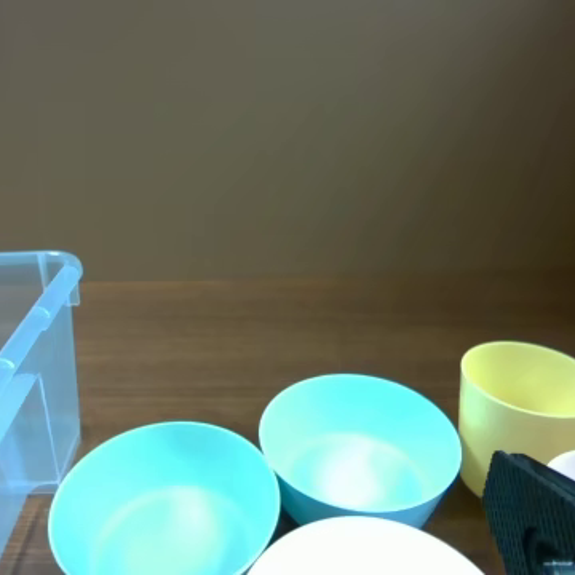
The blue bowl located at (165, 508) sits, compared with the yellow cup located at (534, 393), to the left in the photo.
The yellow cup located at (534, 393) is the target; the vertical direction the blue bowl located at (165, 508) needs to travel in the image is up.
